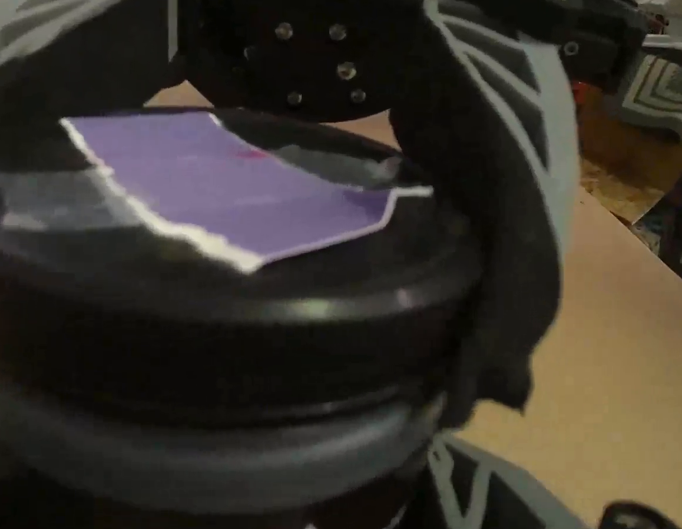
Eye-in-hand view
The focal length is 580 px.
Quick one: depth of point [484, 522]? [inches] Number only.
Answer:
3.4
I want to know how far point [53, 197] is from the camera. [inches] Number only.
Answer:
2.4
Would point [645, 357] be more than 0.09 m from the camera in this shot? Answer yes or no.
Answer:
Yes.
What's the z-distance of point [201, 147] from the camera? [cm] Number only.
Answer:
7.8
